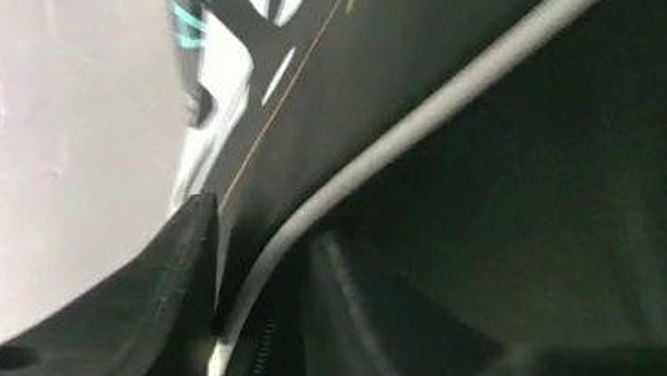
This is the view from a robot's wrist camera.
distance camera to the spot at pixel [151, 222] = 733mm
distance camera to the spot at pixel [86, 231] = 701mm
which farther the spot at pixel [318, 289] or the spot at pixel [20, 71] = the spot at pixel [20, 71]
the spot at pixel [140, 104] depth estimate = 675mm
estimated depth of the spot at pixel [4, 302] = 689mm
